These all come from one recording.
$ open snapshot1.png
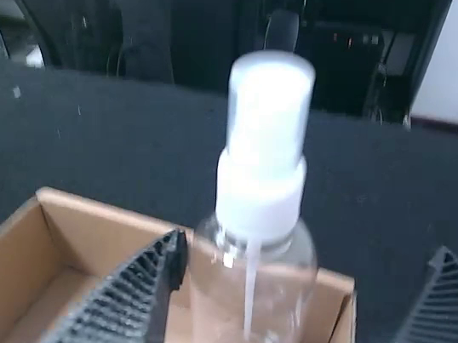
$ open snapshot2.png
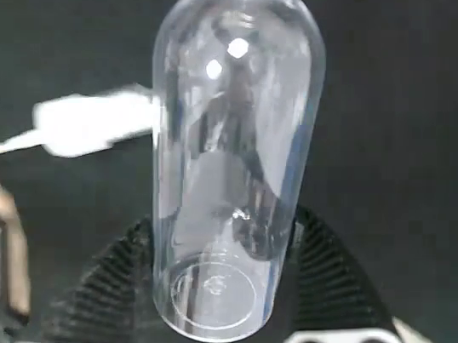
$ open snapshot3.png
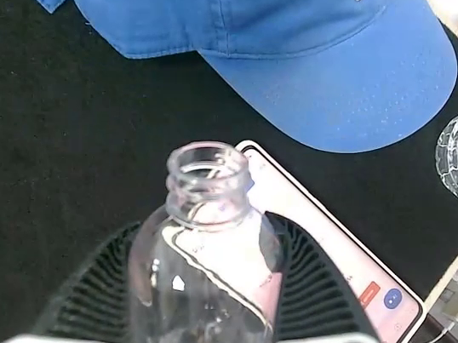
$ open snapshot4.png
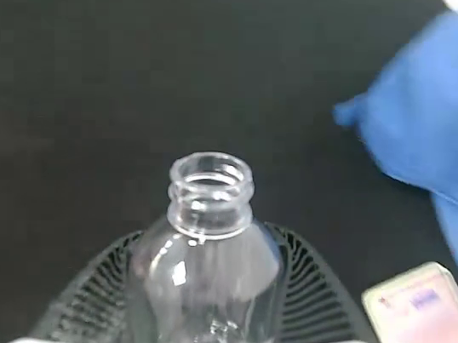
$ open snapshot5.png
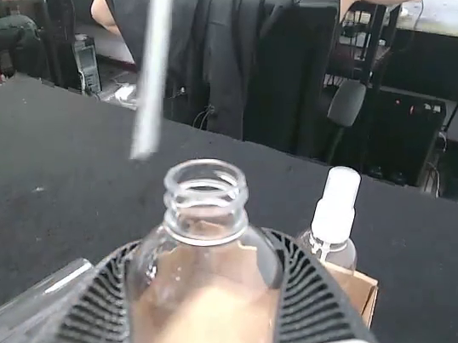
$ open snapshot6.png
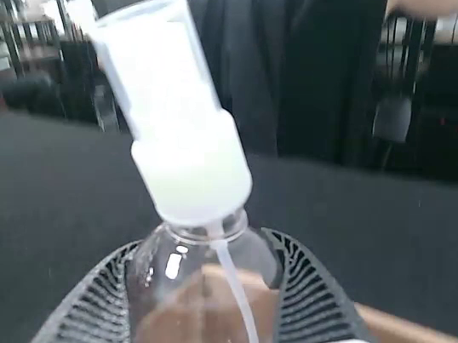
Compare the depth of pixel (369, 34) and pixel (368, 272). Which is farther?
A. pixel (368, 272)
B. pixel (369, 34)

B.

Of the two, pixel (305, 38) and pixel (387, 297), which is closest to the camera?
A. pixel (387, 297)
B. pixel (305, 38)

A.

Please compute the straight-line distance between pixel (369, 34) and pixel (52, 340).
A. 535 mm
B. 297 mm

A.

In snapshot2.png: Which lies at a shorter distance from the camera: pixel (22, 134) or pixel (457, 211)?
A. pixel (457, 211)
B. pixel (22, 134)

B.

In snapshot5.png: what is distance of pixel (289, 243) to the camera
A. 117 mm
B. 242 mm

A.

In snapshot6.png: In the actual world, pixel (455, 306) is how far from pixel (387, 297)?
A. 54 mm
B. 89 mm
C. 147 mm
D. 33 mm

D.

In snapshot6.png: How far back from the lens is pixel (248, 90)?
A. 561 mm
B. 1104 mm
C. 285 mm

A.

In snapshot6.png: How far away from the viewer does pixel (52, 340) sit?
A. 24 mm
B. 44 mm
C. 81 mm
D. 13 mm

C.

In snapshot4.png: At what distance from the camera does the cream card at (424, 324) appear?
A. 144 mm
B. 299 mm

B.

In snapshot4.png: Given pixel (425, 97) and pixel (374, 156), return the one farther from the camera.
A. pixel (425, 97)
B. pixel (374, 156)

B.

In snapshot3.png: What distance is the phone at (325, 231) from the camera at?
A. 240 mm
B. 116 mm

A.

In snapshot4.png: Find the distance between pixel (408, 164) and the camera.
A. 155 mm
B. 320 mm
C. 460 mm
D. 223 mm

B.

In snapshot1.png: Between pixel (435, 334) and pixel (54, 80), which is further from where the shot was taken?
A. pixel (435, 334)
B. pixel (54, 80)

B.

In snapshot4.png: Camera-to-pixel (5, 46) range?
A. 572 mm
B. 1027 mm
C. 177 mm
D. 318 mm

D.

